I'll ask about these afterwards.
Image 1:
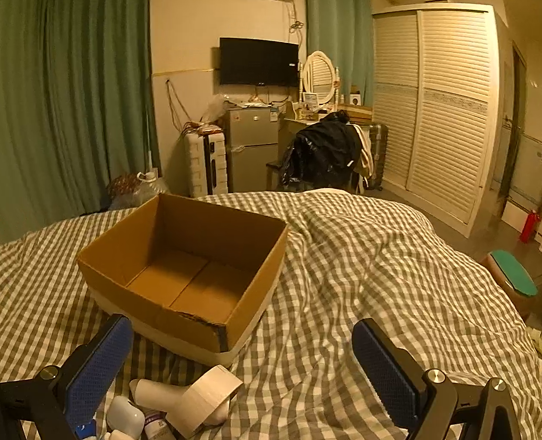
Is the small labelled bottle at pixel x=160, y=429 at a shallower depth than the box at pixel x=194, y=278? yes
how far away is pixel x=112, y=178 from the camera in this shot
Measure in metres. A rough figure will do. 2.1 m
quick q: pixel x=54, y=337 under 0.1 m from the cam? no
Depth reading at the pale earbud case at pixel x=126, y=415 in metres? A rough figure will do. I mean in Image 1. 0.2 m
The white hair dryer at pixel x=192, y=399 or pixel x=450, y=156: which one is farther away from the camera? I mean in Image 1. pixel x=450, y=156
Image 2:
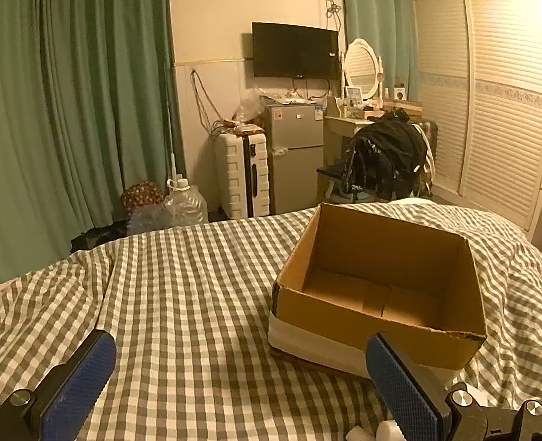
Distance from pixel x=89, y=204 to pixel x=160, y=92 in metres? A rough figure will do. 1.0 m
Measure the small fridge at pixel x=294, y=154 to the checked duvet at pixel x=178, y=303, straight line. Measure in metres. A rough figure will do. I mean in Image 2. 1.8 m
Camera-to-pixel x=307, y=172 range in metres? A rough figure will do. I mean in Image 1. 1.5 m
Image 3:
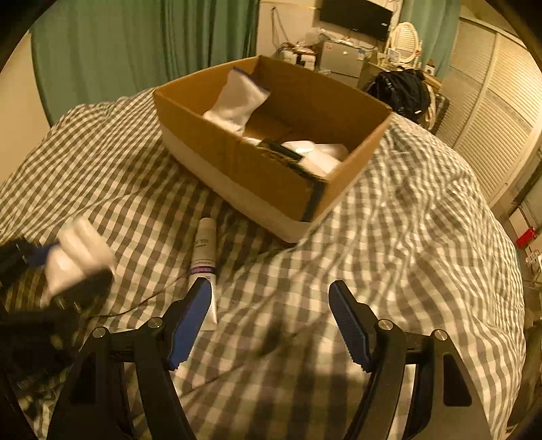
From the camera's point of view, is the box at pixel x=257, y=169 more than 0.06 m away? yes
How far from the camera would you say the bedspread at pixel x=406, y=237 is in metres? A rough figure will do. 0.2 m
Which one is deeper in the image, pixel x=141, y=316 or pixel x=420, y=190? pixel x=420, y=190
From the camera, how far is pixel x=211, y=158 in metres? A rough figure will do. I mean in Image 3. 0.2 m
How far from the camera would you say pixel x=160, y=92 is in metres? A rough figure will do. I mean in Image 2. 2.0 m
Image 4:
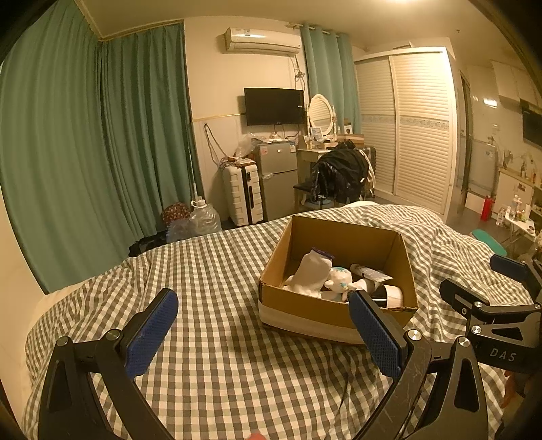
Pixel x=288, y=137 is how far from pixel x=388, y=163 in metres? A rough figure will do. 1.4 m
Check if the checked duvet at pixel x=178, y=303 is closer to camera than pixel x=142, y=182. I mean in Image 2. yes
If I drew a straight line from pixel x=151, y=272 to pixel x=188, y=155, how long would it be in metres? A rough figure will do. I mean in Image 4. 2.0 m
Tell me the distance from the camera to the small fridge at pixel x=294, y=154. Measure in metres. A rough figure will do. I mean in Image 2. 2.1 m
